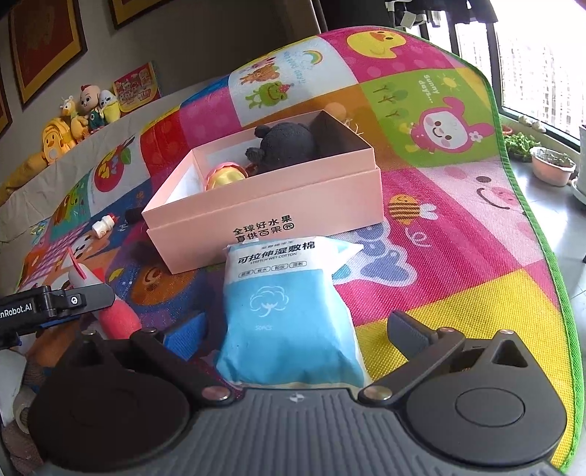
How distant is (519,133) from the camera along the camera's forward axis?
1.43 meters

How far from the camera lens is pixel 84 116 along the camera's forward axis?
107.7cm

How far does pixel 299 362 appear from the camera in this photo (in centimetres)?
11.0

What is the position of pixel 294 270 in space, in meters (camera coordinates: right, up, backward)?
(0.001, -0.017, -0.140)

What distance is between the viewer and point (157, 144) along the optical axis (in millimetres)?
444

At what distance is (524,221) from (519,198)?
2.09 inches

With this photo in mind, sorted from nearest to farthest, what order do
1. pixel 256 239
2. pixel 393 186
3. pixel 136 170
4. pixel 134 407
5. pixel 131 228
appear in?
pixel 134 407, pixel 256 239, pixel 393 186, pixel 131 228, pixel 136 170

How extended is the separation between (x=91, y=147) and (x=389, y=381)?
146.1 cm

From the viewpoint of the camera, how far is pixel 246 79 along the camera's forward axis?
0.42 metres

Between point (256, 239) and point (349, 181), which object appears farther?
point (256, 239)

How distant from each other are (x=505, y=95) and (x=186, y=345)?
9.469 feet

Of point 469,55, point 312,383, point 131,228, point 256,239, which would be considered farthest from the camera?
point 469,55

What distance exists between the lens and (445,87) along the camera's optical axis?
0.35 metres

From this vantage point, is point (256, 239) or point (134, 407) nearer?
point (134, 407)

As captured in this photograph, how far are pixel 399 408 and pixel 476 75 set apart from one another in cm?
55.0

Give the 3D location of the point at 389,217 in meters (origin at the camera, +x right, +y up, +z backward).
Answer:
(0.087, 0.019, -0.237)

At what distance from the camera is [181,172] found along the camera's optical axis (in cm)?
31.0

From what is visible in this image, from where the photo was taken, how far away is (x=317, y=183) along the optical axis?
0.20 meters

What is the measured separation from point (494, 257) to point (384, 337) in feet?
0.37

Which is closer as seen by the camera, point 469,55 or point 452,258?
point 452,258

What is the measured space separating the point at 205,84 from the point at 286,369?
44.41 inches

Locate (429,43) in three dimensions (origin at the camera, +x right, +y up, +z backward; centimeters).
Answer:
(26.4, 38.6, -38.9)

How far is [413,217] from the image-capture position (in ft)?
0.75
